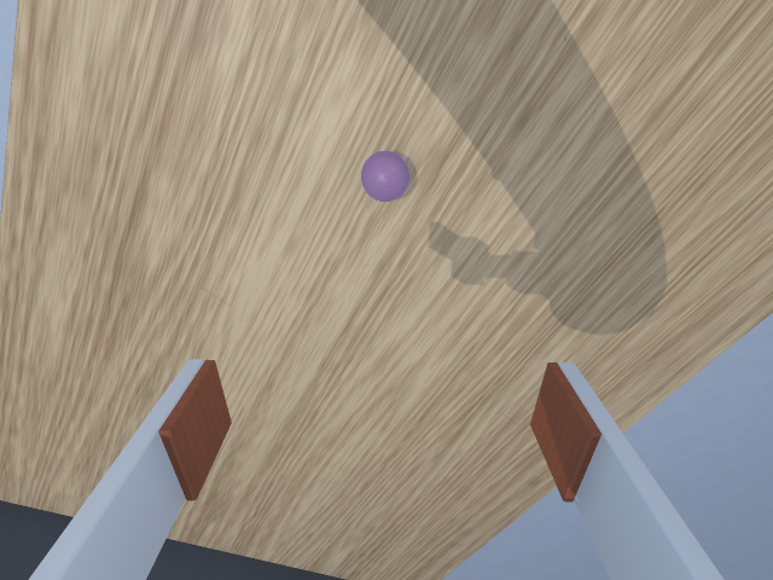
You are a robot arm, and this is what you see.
What is point (81,46)'s position relative to the fingertips, in the tool frame?
Answer:
left 21.8 cm / up 9.4 cm / forward 25.0 cm
How far must you still advance to be level with the ball?
Answer:
~21.9 cm
sideways move needed to align with point (379,375)?
Answer:
left 0.5 cm
Fingertips to point (344,244): how far?
Answer:
~26.7 cm
How far must I push the gripper forward so the fingertips line up with point (379,375)?
Answer:
~26.0 cm
